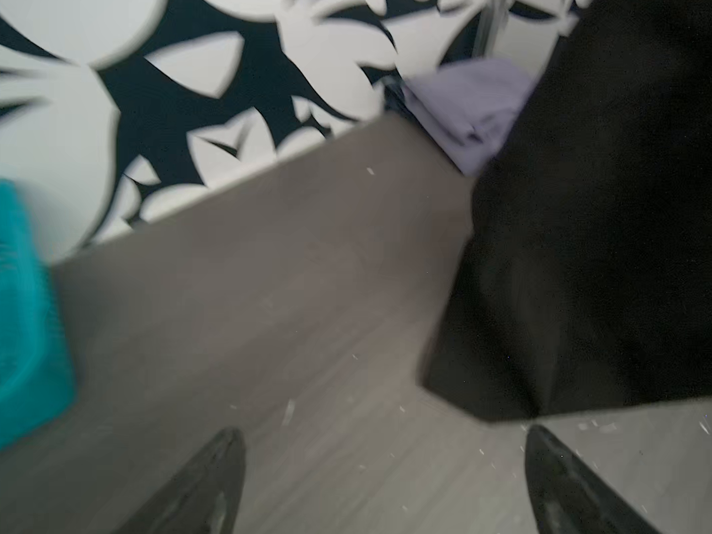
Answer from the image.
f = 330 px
Q: How far away from the viewer does point x=418, y=190 sit, in inches? Leave out the unit.
A: 20.5
Q: farther from camera: point x=46, y=212 than point x=171, y=193?
A: no
Q: What's nearer the camera in this picture, point x=18, y=163 or point x=4, y=462?
A: point x=4, y=462
Q: What distance is point x=286, y=405 from the camera at, in inches? Leave out the unit.
A: 13.8
Q: Need depth of point x=434, y=415 from the camera. (Unit: inches) Leave out the unit.
A: 13.3
Q: how far is it point x=286, y=405 to point x=418, y=190
(Unit: inches) Leave out the unit.
A: 13.5
